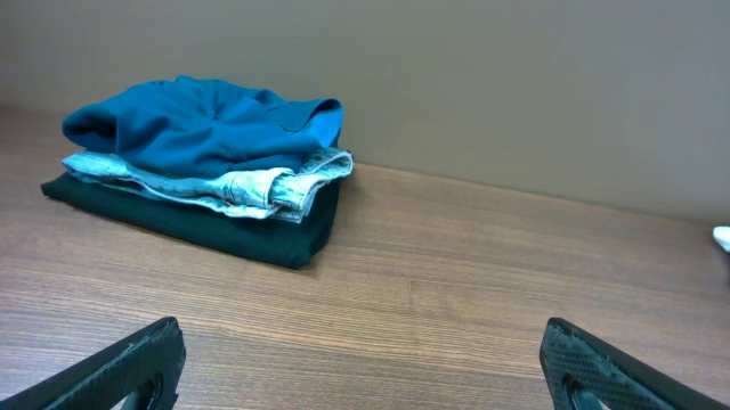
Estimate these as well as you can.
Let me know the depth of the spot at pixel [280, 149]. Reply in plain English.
The distance from the camera to the spot at pixel [280, 149] is 38.2 centimeters.

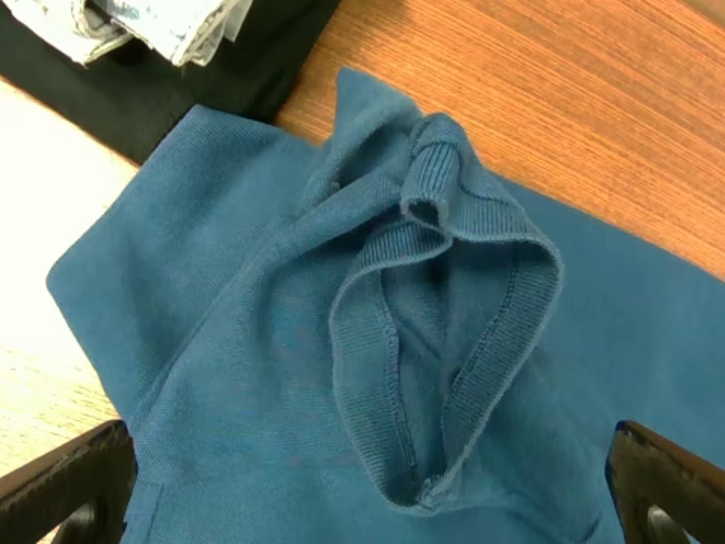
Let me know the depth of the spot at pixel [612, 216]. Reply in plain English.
The distance from the camera to the spot at pixel [612, 216] is 29.8 centimeters.

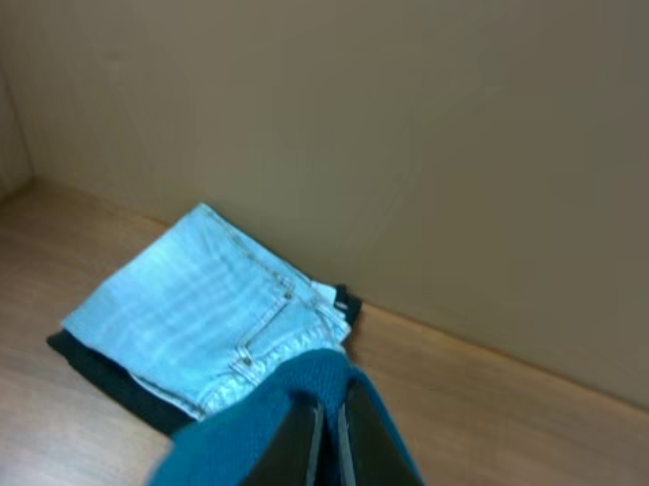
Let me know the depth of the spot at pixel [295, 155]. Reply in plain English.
The distance from the camera to the spot at pixel [295, 155] is 51.3 centimeters.

